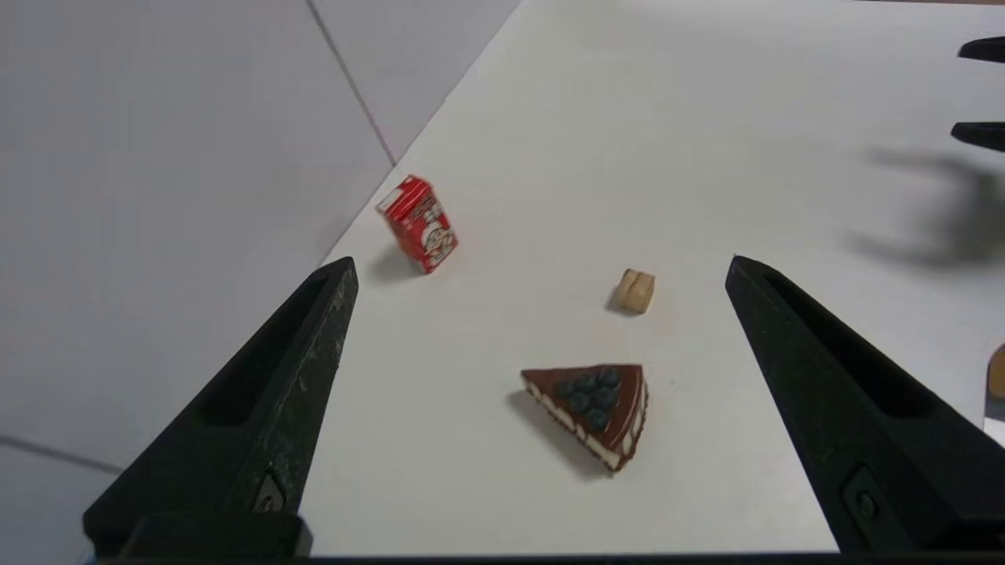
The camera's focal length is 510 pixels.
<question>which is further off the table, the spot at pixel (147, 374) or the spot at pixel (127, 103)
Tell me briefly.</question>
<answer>The one that's higher is the spot at pixel (127, 103).</answer>
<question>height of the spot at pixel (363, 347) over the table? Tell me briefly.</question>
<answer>Relative to the table, the height of the spot at pixel (363, 347) is 0.0 cm.</answer>
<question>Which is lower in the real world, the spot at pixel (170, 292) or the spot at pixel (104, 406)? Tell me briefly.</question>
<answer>The one that's lower is the spot at pixel (104, 406).</answer>
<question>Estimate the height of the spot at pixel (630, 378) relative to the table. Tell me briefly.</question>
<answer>Relative to the table, the height of the spot at pixel (630, 378) is 4.4 cm.</answer>
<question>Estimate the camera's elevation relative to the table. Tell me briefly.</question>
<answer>The lens's height over the table is 39.5 cm.</answer>
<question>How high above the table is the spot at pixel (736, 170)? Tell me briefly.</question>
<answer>Measured up from the table, the spot at pixel (736, 170) is at 0.0 cm.</answer>
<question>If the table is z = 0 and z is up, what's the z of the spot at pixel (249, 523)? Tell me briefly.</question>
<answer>Measured up from the table, the spot at pixel (249, 523) is at 34.0 cm.</answer>
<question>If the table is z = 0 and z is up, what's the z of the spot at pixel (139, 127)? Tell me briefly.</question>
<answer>The spot at pixel (139, 127) is 22.1 cm above the table.</answer>
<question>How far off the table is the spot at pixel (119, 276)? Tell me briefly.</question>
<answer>The spot at pixel (119, 276) is 15.7 cm above the table.</answer>
